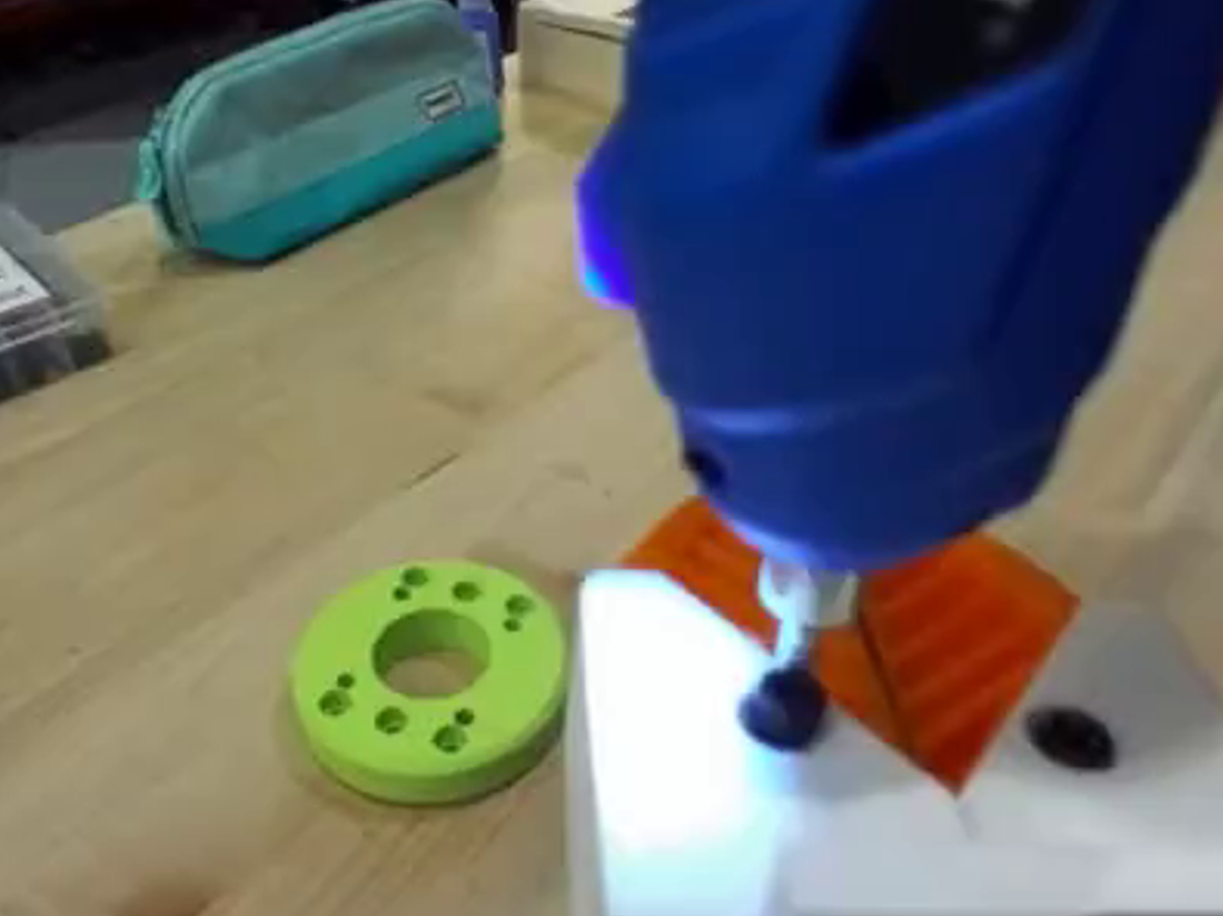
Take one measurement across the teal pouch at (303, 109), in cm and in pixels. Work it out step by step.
True span ≈ 10.2 cm
Edges: (270, 40), (355, 215)
Span in the image = √((355 − 270)² + (215 − 40)²) = 195 px
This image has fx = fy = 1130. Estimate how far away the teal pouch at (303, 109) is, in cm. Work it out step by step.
Distance = focal length × true span ÷ span in the image = 1130 × 10.2 ÷ 195 = 59.1 cm
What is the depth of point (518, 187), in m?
0.683
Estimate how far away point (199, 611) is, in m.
0.407
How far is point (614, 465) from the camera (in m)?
0.467
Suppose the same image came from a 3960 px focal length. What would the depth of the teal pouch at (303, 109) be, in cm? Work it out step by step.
Distance = focal length × true span ÷ span in the image = 3960 × 10.2 ÷ 195 = 207.1 cm
